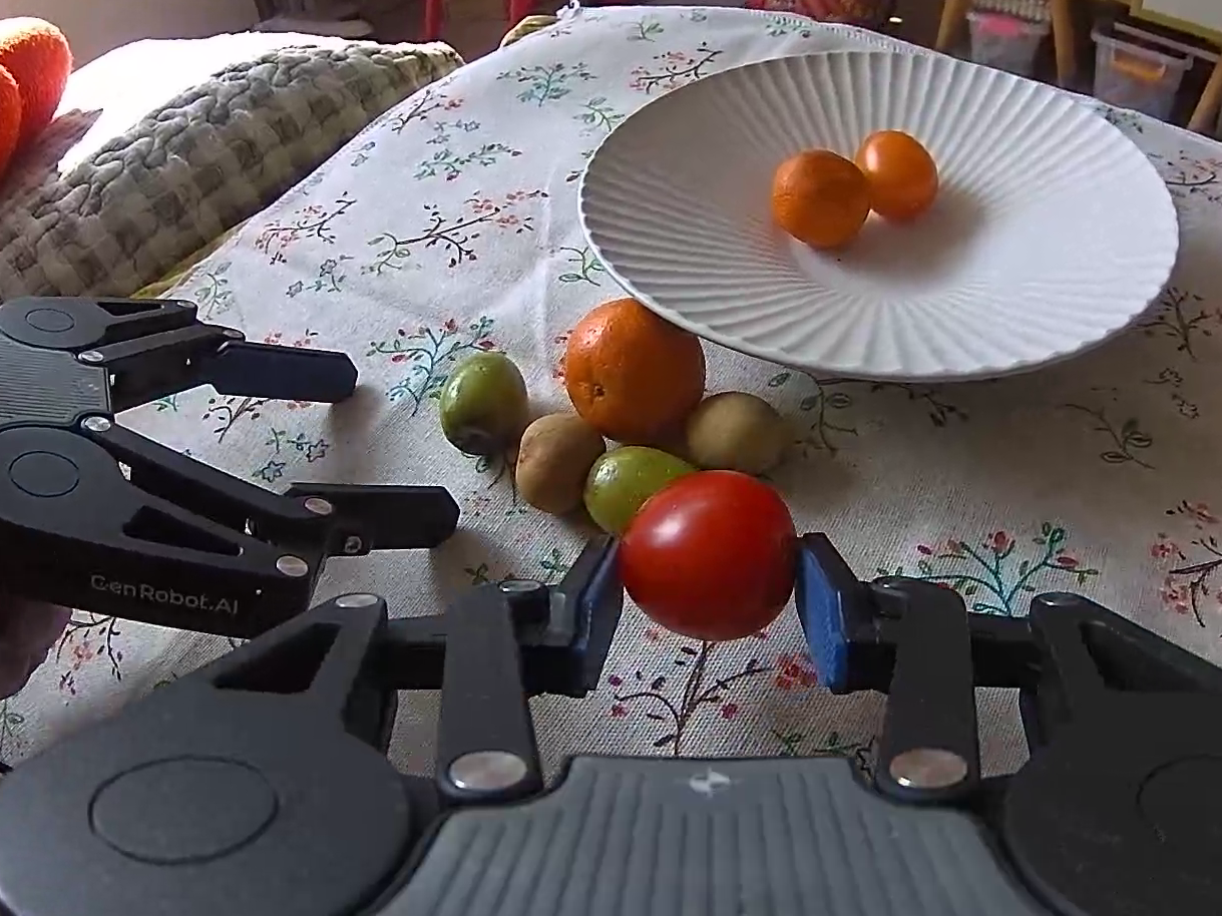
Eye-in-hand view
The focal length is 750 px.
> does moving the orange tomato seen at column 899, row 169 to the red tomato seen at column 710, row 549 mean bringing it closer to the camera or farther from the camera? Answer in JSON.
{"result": "closer"}
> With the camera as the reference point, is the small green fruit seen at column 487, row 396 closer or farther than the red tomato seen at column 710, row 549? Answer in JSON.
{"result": "farther"}
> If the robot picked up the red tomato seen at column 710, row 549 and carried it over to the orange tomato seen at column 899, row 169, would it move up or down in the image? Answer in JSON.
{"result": "up"}
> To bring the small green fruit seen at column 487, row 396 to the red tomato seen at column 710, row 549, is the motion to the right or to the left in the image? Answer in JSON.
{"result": "right"}
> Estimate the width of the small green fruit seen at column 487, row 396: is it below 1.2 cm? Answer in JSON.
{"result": false}
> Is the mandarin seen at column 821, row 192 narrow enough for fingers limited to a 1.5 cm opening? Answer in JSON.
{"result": false}
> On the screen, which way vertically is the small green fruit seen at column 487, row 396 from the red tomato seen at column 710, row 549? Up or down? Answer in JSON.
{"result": "up"}
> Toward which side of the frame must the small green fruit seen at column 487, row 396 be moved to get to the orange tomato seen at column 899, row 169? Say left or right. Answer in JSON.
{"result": "right"}
